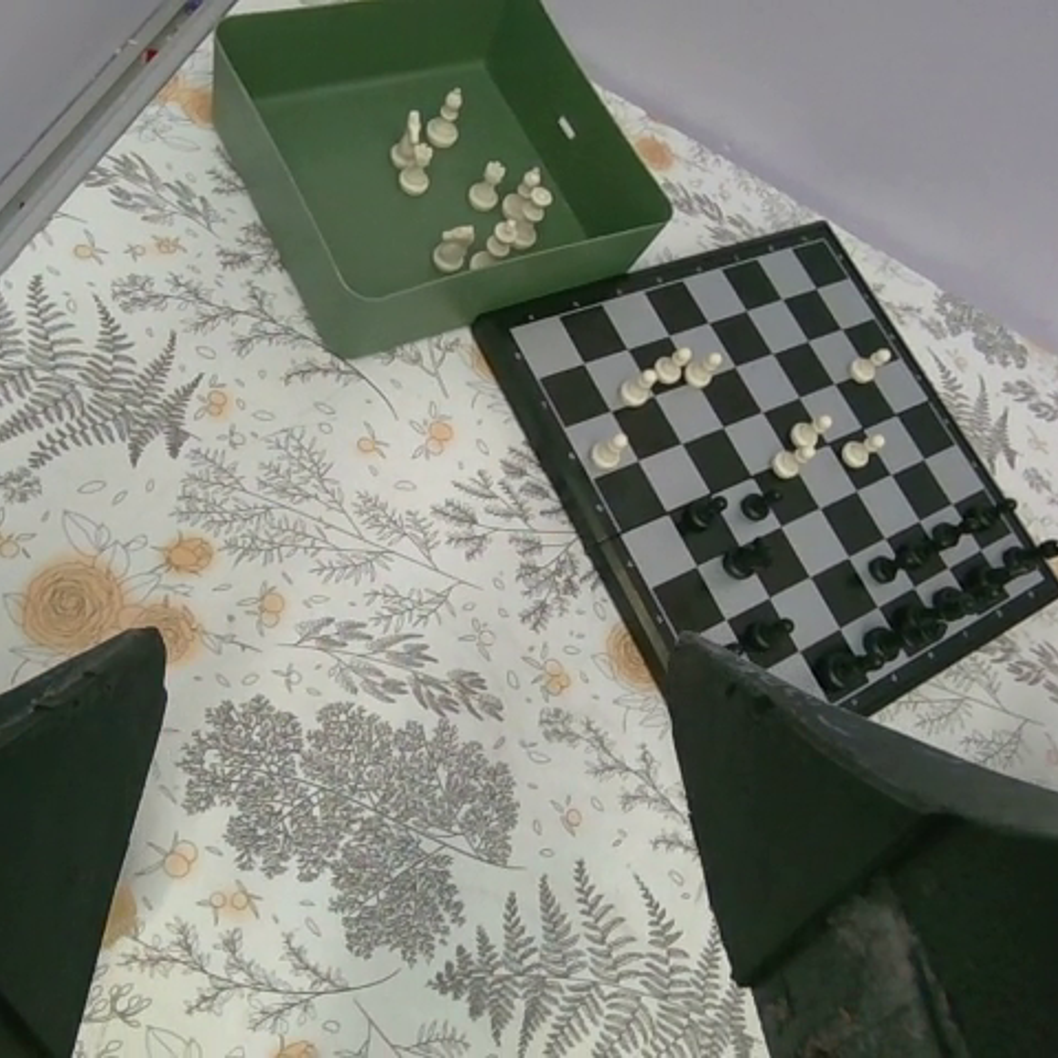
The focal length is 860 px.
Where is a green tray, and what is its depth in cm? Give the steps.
Pixel: (318, 87)
Edges: (254, 202), (592, 88)
Size in the image = √((592 - 254)² + (202 - 88)²) = 357 px
Actual size ≈ 20.8 cm
Distance = focal length · actual size / size in the image = 860 · 20.8 / 357 = 50.1 cm
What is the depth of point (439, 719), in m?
0.41
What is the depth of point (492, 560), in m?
0.44
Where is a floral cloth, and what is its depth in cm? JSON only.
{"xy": [415, 843], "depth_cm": 38.6}
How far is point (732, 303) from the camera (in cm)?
52.9
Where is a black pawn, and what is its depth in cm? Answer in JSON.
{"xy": [759, 501], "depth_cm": 47.6}
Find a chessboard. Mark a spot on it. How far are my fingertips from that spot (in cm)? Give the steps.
Where the fingertips would meet: pixel (411, 648), depth ≈ 14.9 cm
Chessboard: pixel (895, 563), depth ≈ 48.7 cm
Ahead = object depth - fingertip depth = 48.7 - 14.9 = 33.8 cm
Right of the fingertips ≈ 27.2 cm
Down from the fingertips ≈ -0.4 cm
Distance = √(ahead² + right² + down²) = √(33.8² + 27.2² + (-0.4)²) = 43.4 cm
